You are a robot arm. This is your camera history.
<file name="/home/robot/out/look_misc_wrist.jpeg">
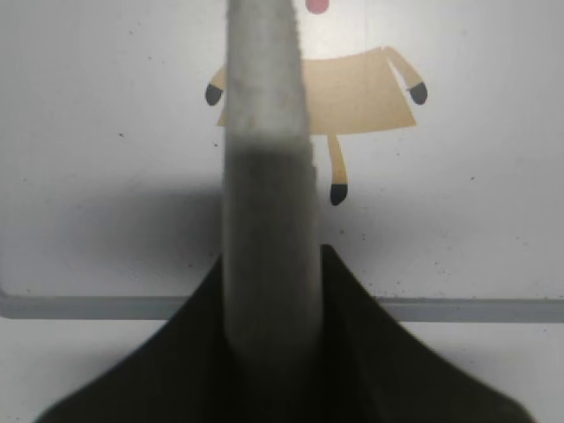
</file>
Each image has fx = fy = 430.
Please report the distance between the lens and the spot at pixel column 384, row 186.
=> About 124 mm
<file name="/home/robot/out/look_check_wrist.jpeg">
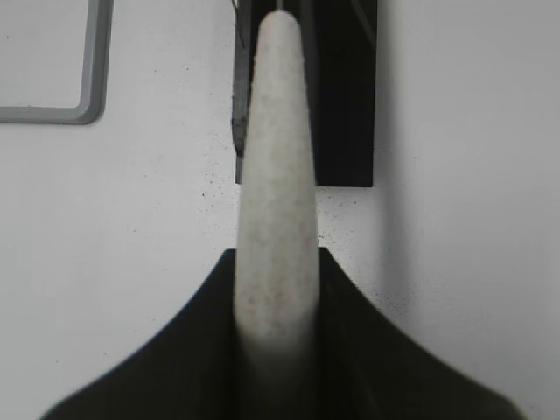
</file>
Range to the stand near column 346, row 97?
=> About 240 mm
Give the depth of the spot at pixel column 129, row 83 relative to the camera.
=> About 265 mm
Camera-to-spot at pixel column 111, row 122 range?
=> About 265 mm
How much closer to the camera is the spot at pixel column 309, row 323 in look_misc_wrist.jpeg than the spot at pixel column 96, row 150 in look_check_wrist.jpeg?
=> 176 mm
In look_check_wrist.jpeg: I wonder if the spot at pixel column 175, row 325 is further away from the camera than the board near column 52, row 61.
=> No
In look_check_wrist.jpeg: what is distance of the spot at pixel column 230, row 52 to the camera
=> About 256 mm
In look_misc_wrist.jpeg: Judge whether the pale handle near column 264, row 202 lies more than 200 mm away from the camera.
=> No
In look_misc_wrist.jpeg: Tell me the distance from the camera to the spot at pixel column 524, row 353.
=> About 135 mm
